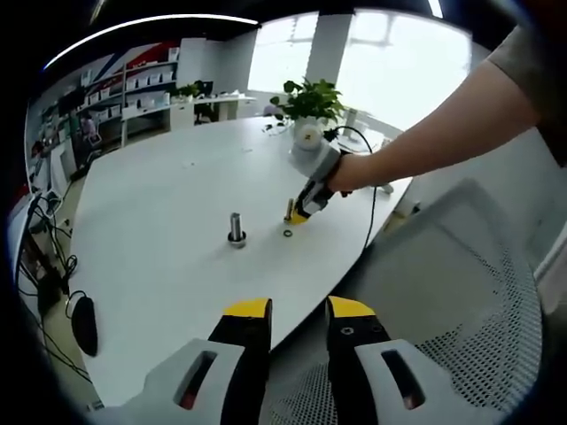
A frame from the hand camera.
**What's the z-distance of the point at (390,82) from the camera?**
Looks like 1859 mm.

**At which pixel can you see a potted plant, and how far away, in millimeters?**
(310,102), 898 mm

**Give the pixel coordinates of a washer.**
(288,232)

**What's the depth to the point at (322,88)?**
The point at (322,88) sits about 883 mm away.

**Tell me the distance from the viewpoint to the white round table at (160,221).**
The white round table at (160,221) sits about 346 mm away.

